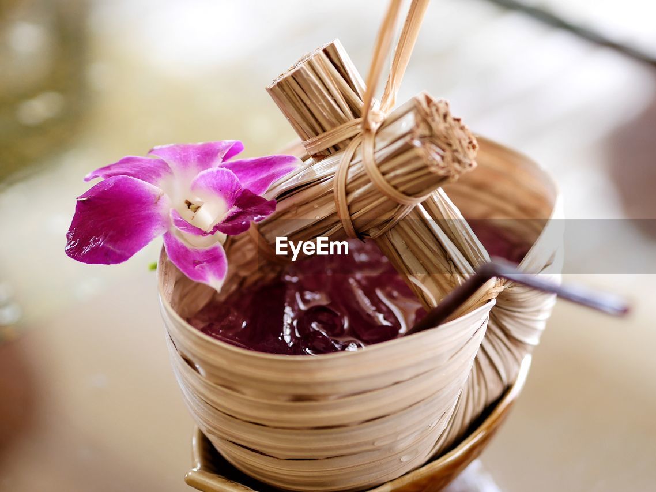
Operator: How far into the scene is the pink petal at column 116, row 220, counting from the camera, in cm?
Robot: Its depth is about 25.5 centimetres.
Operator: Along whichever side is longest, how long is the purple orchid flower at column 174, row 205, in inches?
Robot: Around 2.4 inches long.
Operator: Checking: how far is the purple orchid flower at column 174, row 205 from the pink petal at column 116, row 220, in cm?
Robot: Approximately 1.7 centimetres.
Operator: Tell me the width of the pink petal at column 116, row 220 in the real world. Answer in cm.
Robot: Somewhere near 1.9 centimetres.
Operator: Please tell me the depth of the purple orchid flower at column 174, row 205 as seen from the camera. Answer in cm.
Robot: That's 26.6 centimetres.
